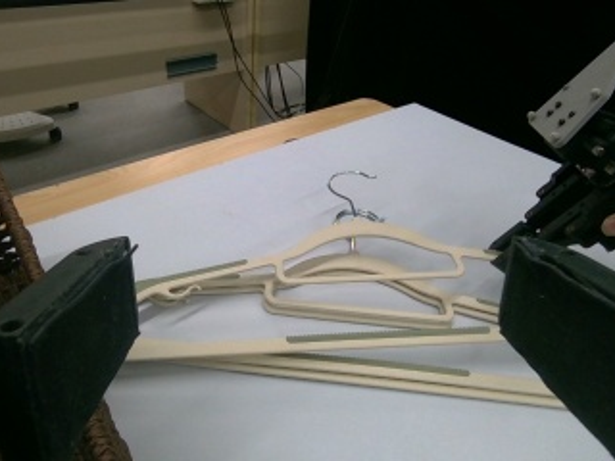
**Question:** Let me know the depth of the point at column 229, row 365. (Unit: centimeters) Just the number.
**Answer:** 29.4

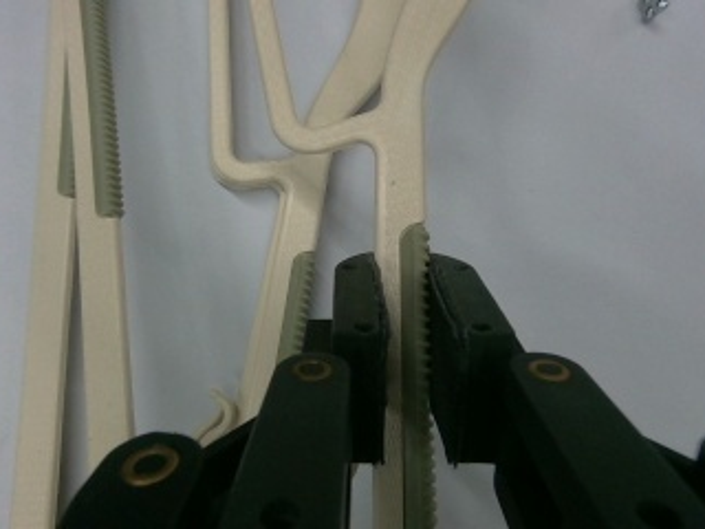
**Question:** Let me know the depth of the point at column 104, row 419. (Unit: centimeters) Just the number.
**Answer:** 10.0

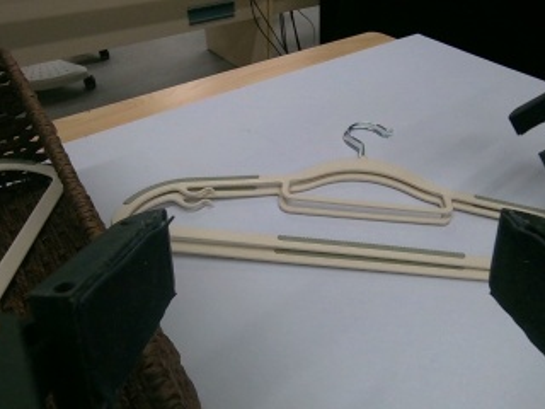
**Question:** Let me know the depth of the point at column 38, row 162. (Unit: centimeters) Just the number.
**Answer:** 34.4

